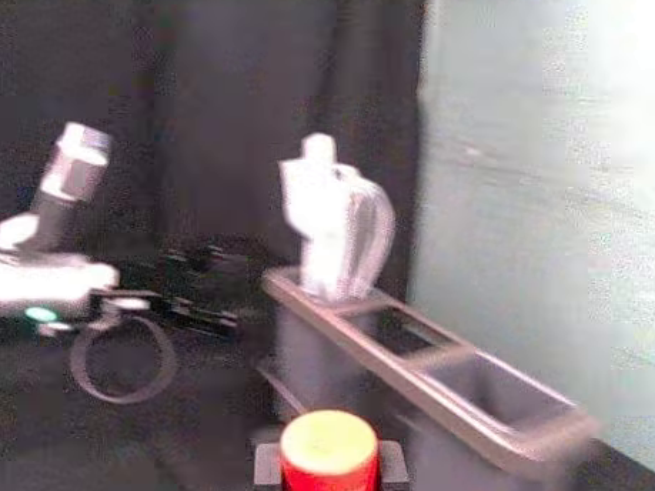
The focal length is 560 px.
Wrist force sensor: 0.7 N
<question>Is pixel (552, 350) nearer than 10 inches to the camera or not? (Y/N)</question>
<answer>N</answer>
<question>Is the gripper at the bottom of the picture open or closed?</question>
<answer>Closed around an object</answer>
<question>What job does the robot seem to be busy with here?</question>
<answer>Handling a red and yellow object</answer>
<question>Range to the red cap at (327, 463)? A rough figure will do. Don't use digits.</question>
<answer>six inches</answer>
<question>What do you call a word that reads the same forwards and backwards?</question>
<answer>A word that reads the same in both directions is called a palindrome.</answer>
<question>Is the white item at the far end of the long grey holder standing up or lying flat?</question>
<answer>It is standing upright.</answer>
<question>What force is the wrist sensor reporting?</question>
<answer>0.7 N</answer>
